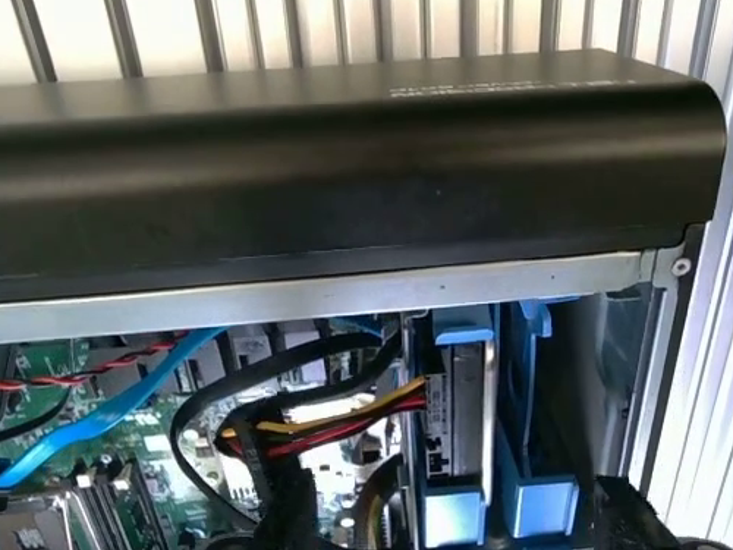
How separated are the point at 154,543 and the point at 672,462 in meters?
0.37

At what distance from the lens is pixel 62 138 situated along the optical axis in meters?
0.13

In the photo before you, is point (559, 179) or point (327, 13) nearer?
point (559, 179)

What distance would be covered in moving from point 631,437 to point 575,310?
0.05m

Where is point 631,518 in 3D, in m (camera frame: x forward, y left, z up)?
(0.105, -0.049, -0.046)

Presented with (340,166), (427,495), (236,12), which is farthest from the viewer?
(236,12)

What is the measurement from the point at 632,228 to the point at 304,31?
0.20m

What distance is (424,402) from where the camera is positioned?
0.561ft

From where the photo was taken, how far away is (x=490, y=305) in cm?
16.3

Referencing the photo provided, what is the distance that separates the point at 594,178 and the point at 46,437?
192 mm

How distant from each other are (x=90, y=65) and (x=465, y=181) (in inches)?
8.87

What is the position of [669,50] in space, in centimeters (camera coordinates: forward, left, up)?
(27.8, -15.3, 11.4)

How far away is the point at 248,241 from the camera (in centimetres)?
13.2

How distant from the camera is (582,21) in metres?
0.27

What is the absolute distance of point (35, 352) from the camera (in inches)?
12.76

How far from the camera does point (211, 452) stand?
14.17 inches

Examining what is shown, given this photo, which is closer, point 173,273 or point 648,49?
point 173,273

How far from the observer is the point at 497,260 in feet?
0.46

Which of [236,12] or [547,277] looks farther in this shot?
[236,12]

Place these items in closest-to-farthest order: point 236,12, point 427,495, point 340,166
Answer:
1. point 340,166
2. point 427,495
3. point 236,12

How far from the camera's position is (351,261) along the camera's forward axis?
0.14 metres

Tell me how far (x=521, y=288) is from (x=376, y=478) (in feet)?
0.59

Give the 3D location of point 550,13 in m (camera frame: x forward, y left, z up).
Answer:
(0.270, -0.089, 0.126)
